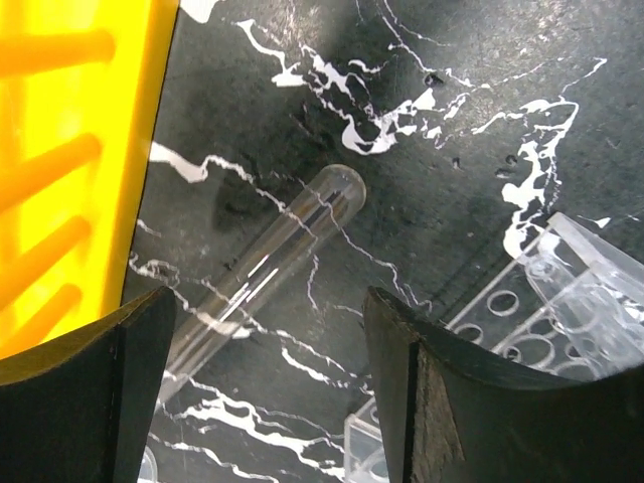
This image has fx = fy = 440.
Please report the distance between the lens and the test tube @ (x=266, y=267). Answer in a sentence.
I'd say 17.1cm.

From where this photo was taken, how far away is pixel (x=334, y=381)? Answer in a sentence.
I'd estimate 19.9cm.

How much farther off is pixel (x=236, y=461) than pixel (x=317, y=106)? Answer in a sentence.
That's about 9.2cm.

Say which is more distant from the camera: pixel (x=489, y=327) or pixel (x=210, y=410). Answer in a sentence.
That would be pixel (x=210, y=410).

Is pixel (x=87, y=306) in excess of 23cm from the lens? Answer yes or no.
no

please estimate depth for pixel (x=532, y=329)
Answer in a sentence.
It's about 17.5cm away.

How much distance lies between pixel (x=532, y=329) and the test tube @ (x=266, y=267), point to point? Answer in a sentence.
My estimate is 10.7cm.

